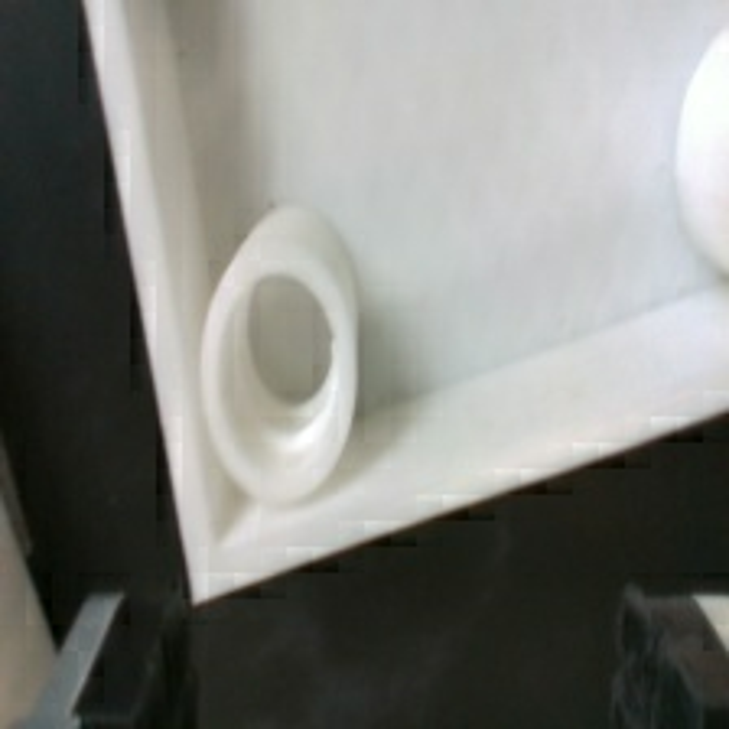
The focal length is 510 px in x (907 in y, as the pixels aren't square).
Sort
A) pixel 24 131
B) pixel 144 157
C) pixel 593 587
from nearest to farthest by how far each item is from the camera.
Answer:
pixel 144 157 < pixel 24 131 < pixel 593 587

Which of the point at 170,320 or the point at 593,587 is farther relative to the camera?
the point at 593,587

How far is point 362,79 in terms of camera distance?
123 millimetres

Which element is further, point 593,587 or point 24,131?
point 593,587

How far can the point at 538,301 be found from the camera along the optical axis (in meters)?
0.133

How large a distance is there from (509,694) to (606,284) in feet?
0.248

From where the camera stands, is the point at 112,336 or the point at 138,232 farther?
the point at 112,336

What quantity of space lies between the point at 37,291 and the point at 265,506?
70 mm

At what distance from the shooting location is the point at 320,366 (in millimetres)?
130

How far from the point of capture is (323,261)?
0.105m

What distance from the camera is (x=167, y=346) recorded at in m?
0.104

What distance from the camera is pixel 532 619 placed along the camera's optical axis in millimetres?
154

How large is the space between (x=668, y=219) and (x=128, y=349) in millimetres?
140

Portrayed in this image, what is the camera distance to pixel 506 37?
12.2cm

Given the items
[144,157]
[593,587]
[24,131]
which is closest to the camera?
[144,157]

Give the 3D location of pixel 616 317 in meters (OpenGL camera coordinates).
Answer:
(0.064, 0.006, -0.134)

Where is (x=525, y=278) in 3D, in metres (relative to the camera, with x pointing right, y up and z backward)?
(0.040, 0.012, -0.132)

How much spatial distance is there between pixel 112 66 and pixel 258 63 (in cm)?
3.3

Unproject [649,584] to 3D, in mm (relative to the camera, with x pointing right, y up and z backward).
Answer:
(83, -38, -153)

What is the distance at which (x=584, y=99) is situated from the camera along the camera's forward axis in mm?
125

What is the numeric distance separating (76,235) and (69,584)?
57 mm

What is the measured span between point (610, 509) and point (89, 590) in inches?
5.88

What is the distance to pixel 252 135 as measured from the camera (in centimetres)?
12.4
